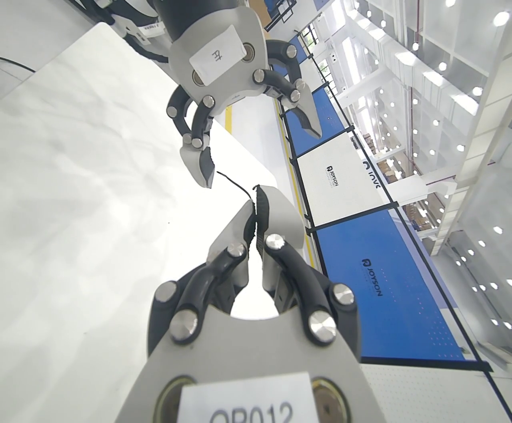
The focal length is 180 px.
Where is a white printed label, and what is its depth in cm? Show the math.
Pixel: (225, 50)
Endpoints: (197, 72), (240, 39)
Size in pixels = sqrt((240 - 197)^2 + (72 - 39)^2) = 54 px
Real size ≈ 4.0 cm
Depth = focal length * real size / size in pixels = 180 * 4.0 / 54 = 13.3 cm
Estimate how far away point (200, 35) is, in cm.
12.8
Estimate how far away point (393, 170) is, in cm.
556.0
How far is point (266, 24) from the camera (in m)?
1.166
